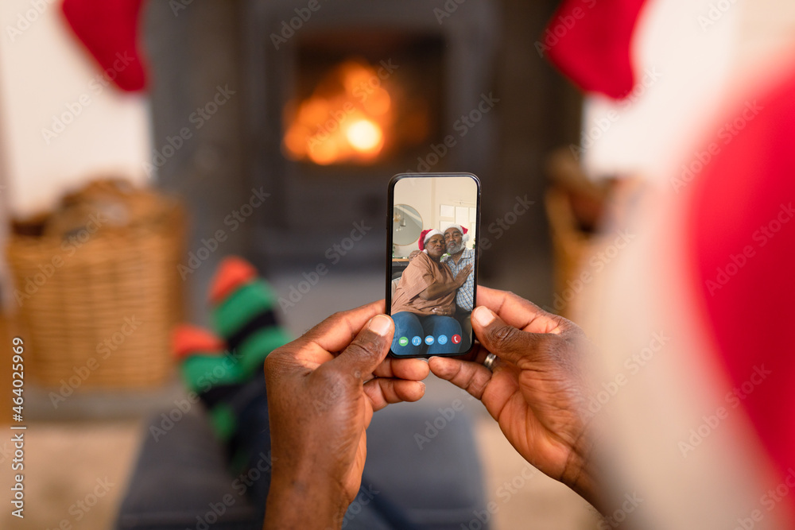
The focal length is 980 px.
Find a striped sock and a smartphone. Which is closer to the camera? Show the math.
Striped sock: at (246, 314), depth ~ 142.5 cm
Smartphone: at (432, 262), depth ~ 85.4 cm
Depths: 85.4 < 142.5
Closer to the camera: smartphone
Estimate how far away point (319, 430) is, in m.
0.80
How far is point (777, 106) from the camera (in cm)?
51.4
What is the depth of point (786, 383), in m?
0.51
